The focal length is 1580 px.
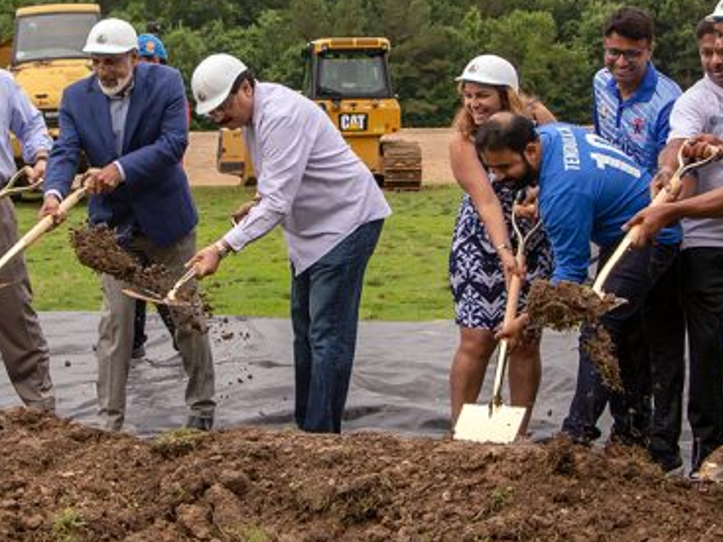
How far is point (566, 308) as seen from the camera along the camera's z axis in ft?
17.9

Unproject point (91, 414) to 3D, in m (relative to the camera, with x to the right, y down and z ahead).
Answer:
(-1.26, 0.67, 7.38)

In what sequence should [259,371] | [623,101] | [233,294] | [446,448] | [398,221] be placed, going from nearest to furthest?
[446,448] → [623,101] → [259,371] → [233,294] → [398,221]

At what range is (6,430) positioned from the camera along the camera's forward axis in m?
6.10

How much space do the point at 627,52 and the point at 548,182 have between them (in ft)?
2.55

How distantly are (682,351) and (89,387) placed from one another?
10.6 feet

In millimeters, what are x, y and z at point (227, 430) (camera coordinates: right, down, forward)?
(-527, 623, 6228)

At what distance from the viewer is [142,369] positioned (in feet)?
27.5

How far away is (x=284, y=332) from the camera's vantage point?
369 inches

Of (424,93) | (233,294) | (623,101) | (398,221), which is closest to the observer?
(623,101)

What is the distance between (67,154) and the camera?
23.1 ft

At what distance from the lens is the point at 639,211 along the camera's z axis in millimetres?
5980

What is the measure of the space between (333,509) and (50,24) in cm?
1833

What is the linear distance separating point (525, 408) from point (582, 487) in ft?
2.89

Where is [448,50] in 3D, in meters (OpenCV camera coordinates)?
(2.75, -7.02, 49.98)

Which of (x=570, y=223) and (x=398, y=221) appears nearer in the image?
(x=570, y=223)

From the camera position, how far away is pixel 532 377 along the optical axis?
6.18 metres

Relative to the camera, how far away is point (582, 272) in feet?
19.3

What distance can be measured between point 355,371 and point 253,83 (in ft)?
7.40

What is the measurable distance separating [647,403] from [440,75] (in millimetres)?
43551

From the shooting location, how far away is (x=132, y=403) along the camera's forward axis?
7.62m

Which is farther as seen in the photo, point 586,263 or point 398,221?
point 398,221

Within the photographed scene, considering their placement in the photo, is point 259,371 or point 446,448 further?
point 259,371
